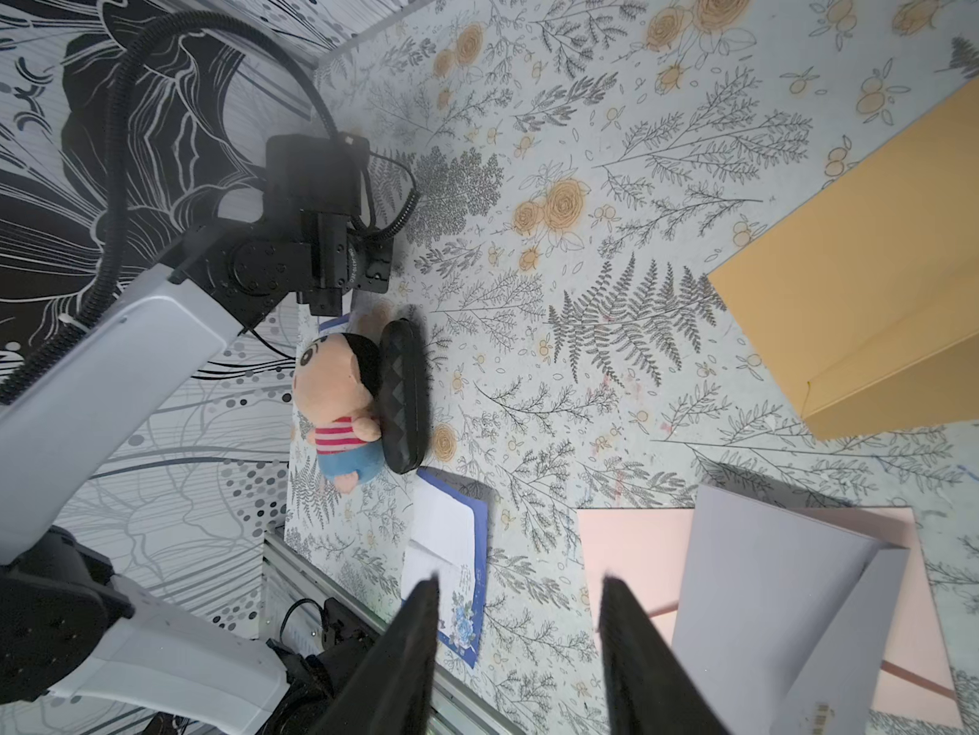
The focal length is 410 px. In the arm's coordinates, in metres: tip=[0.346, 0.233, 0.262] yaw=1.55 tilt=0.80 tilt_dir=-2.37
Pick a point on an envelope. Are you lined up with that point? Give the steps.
Envelope: pixel (632, 539)
Where the gripper would land if it went straight down: (727, 465)
Gap right in the image ≈ -0.071 m
Gap up in the image ≈ -0.062 m
Image right, in the arm's axes = (cos(yaw), sin(yaw)) = (cos(1.55), sin(1.55)) = (0.021, 1.000)
Image up, in the arm's axes = (-sin(yaw), cos(yaw)) = (-1.000, 0.021)
Move = gap right × image right + gap up × image up = -0.071 × (0.021, 1.000) + (-0.062) × (-1.000, 0.021) = (0.061, -0.072) m
Goal = tip + move = (0.346, 0.233) + (0.061, -0.072) = (0.407, 0.161) m
Length of the move = √(0.061² + (-0.072)²) = 0.094 m
Lined up (within 0.02 m)? 0.094 ≥ 0.02, so no
